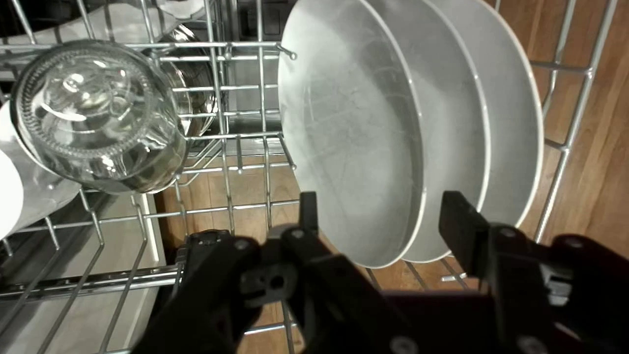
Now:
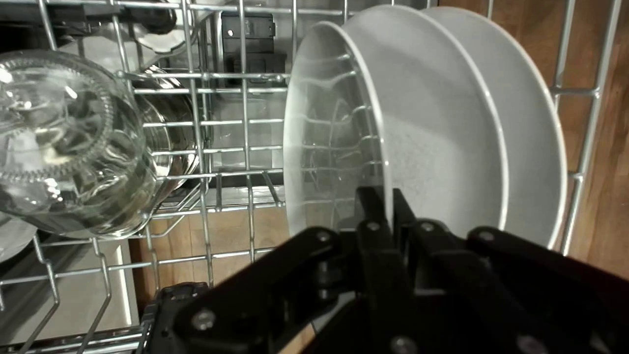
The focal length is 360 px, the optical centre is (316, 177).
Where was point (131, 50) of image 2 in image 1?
[154, 16]
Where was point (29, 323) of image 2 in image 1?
[75, 259]
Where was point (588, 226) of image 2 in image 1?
[598, 180]
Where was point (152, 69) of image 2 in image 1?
[173, 32]
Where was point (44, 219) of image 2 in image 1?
[98, 184]
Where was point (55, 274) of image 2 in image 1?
[98, 221]
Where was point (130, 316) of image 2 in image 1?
[158, 254]
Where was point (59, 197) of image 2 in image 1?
[112, 169]
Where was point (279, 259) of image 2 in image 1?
on the gripper
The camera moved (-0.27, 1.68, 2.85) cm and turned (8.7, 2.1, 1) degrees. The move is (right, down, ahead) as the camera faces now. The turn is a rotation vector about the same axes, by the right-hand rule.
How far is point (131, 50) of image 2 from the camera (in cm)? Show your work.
In image 1: (154, 16)
Lens distortion: small
With the camera's turn undone = (154, 16) rotated by (-8.7, -2.1, -1) degrees = (145, 79)
Parallax in y = 79 - 50 = 29 px
Pixels from centre = 79 - 177 = -98 px
Depth = (focal length * move down - pixels from centre * move ahead) / parallax = (360 * 1.68 - (-98) * 2.85) / 29 = (604.8 - (-279.3)) / 29 = 884.1 / 29 = 30.5 cm
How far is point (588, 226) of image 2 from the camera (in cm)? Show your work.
In image 1: (598, 180)
Lens distortion: small
With the camera's turn undone = (598, 180) rotated by (-8.7, -2.1, -1) degrees = (581, 230)
Parallax in x = 581 - 588 = -7 px, too small to triangulate
Depth: about 121.3 cm
